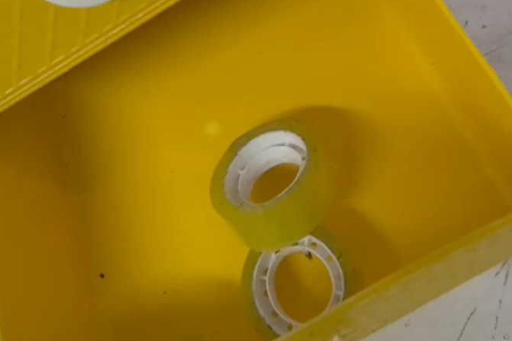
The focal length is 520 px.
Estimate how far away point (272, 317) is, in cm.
19.3
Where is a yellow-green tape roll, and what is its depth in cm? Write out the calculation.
Position in the image: (274, 222)
Opposite edges: (224, 218), (324, 152)
Size in the image = sqrt((324 - 224)**2 + (218 - 152)**2) = 120 px
True size ~ 4.5 cm
Depth = focal length * true size / size in the image = 520 * 4.5 / 120 = 19.5 cm
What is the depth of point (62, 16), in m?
0.174
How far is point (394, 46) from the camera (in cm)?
23.4
